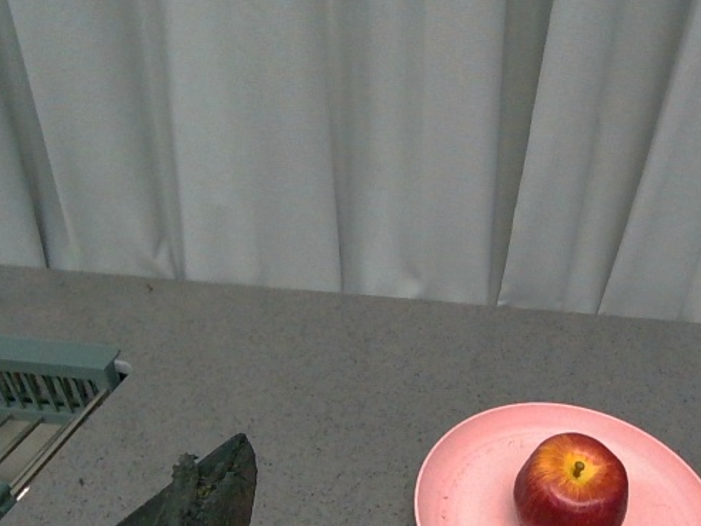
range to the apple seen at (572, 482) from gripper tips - 30 cm.
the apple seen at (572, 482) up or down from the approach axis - Down.
